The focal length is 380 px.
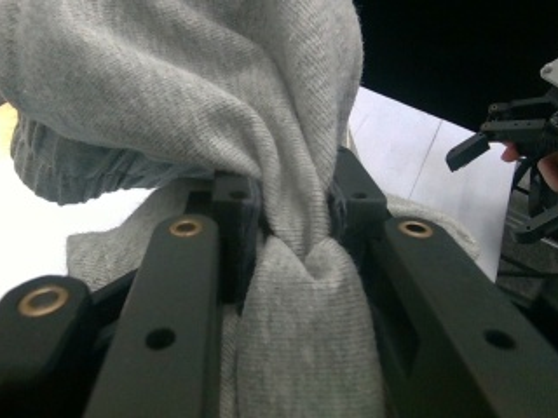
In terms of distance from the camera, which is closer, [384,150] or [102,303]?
[102,303]

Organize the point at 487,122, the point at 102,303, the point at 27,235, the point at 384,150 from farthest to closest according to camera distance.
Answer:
the point at 384,150 → the point at 487,122 → the point at 27,235 → the point at 102,303

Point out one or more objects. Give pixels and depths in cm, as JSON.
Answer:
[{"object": "knit cloth", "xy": [234, 114], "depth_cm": 8.3}]

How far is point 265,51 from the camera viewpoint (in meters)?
0.090

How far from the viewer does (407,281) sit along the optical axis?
0.067 metres

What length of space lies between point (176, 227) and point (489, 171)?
517mm

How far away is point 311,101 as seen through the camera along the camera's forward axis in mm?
86

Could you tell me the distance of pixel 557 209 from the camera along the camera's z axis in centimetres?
30.7

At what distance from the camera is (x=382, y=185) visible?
0.456 m

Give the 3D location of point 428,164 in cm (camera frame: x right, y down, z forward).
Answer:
(18.7, -5.6, 49.1)

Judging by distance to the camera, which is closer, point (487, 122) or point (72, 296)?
point (72, 296)

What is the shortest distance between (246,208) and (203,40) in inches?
1.65

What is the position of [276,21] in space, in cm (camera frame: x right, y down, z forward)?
(-0.1, -4.3, 8.7)

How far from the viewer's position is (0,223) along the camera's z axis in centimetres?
34.1

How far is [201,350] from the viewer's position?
0.163ft

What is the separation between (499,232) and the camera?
0.442 metres

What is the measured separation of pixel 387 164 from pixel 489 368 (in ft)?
1.471

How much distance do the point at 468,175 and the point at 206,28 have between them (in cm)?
47.8
